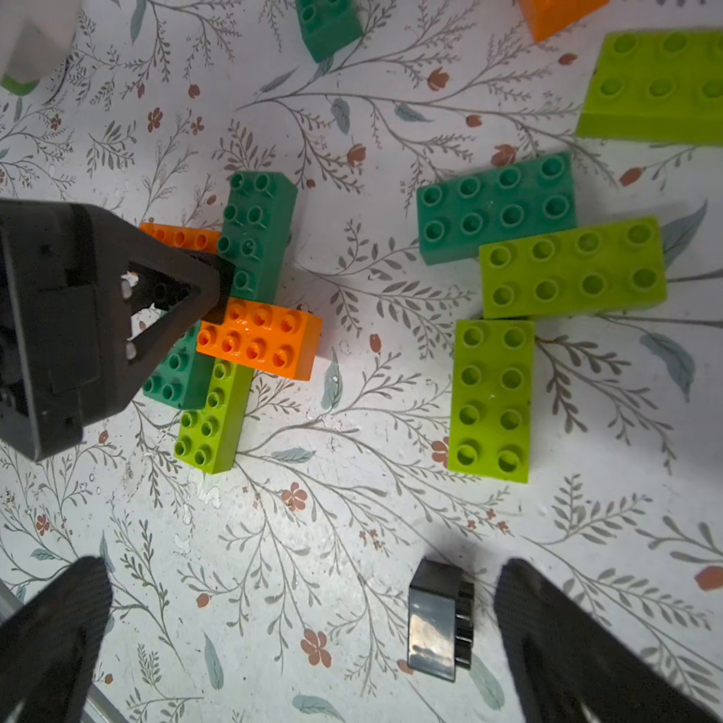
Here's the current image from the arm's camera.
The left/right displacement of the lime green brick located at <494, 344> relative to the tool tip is 8.2 cm right.
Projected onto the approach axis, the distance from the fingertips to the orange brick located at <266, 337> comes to 12.9 cm.
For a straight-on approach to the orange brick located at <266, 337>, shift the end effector 2.1 cm left and 0.1 cm up.
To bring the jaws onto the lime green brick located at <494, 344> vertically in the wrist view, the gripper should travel 1.3 cm up.
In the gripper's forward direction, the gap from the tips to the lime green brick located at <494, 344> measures 9.7 cm.
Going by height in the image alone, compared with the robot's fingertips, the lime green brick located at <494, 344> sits higher.
